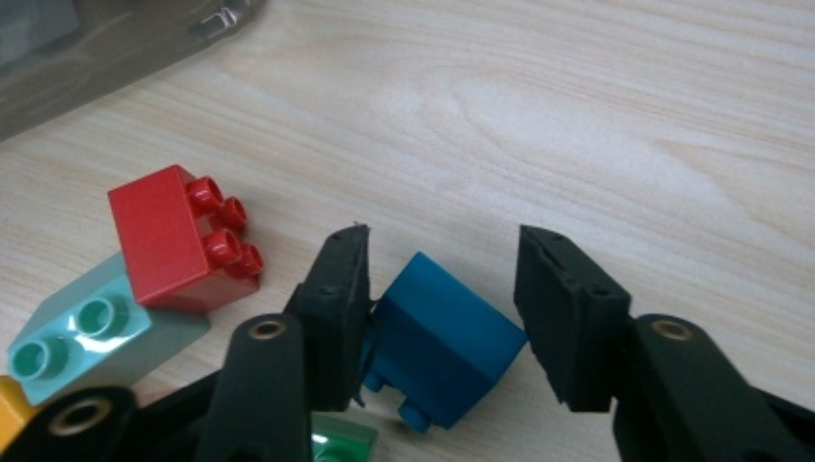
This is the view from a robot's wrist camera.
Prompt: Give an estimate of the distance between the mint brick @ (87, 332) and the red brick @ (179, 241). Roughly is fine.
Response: 1 inch

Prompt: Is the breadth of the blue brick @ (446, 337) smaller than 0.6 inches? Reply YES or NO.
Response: NO

